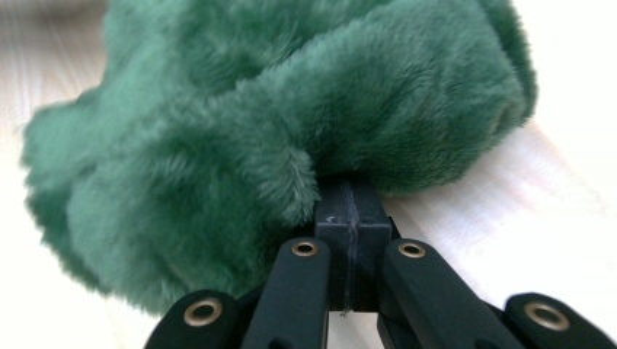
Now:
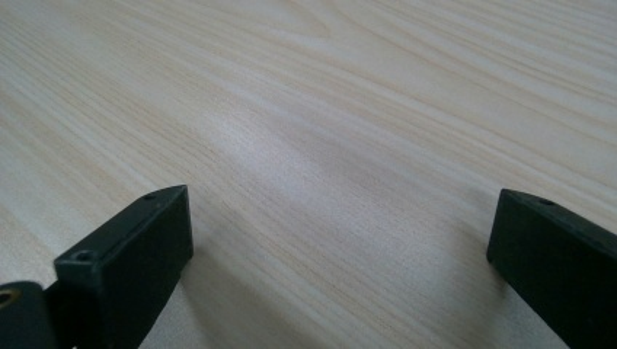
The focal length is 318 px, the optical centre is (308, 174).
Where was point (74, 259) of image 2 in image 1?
on the gripper
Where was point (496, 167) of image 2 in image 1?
out of view
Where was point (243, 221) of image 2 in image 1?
out of view
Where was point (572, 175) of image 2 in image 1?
out of view
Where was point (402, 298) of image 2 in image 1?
out of view
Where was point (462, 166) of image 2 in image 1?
out of view
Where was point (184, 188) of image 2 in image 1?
on the gripper
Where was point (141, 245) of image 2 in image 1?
on the gripper
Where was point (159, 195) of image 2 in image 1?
on the gripper
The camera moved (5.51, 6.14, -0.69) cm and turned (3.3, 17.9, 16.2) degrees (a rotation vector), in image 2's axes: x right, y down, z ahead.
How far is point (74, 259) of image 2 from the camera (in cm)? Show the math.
Same point in image 1: it moves with the camera, so can't triangulate
Depth by eye ≈ 4.8 cm
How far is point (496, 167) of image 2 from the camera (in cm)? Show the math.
Same point in image 1: out of view, so can't triangulate
Depth by eye ≈ 11.2 cm
